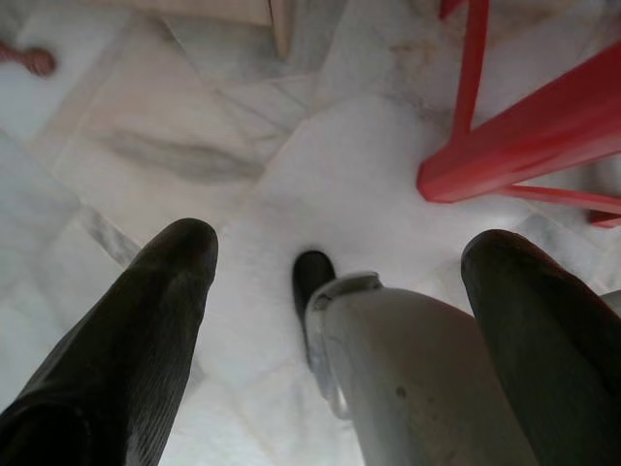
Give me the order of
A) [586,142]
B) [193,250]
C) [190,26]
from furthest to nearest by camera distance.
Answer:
[190,26] > [586,142] > [193,250]

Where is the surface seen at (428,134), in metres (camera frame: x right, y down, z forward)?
(0.184, -0.155, 0.635)

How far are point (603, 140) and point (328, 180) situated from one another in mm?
382

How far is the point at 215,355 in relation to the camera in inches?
24.76

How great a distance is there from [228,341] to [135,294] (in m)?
0.595

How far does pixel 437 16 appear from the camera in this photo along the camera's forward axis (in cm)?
63.6

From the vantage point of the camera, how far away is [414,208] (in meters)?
0.635

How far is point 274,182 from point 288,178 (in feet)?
0.078

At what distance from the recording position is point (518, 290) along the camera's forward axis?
7.8 cm

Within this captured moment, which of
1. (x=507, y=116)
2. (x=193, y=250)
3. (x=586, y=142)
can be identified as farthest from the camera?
(x=507, y=116)

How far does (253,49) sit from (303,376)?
1.724 feet

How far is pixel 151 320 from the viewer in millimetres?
64

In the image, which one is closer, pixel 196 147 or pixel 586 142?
pixel 586 142

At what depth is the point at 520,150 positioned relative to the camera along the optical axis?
0.395 m

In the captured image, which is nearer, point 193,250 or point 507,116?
point 193,250

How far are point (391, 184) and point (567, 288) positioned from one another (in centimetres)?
57.4

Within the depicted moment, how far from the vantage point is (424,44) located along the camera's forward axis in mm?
635

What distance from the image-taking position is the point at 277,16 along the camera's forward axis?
1.624 ft

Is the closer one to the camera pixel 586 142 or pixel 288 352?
pixel 586 142

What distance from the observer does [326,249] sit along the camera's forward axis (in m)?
0.632

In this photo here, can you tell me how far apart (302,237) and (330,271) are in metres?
0.070

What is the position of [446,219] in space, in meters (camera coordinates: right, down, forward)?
(0.215, -0.018, 0.638)

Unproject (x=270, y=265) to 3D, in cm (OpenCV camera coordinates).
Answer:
(-6.9, 5.5, 63.0)
